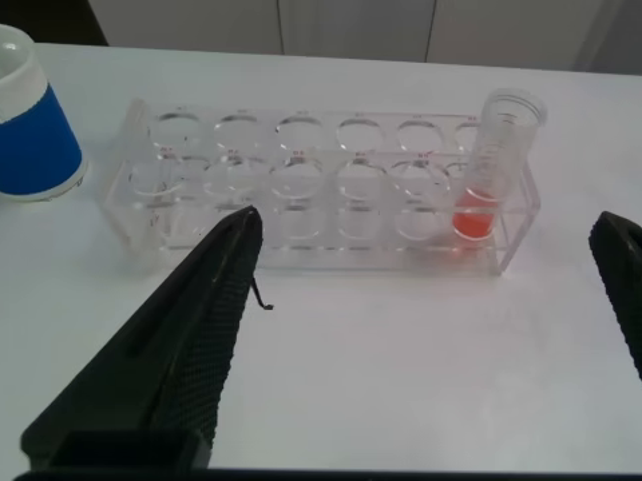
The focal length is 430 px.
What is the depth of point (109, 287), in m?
0.263
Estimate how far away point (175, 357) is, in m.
0.072
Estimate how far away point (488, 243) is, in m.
0.280
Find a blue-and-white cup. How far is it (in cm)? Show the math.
Pixel: (14, 120)
Opposite edges: (26, 34), (26, 199)
Size in the image = 199 − 34 = 165 px
Physical size ≈ 10.5 cm
Distance = focal length × physical size ÷ size in the image = 430 × 10.5 ÷ 165 = 27.4 cm
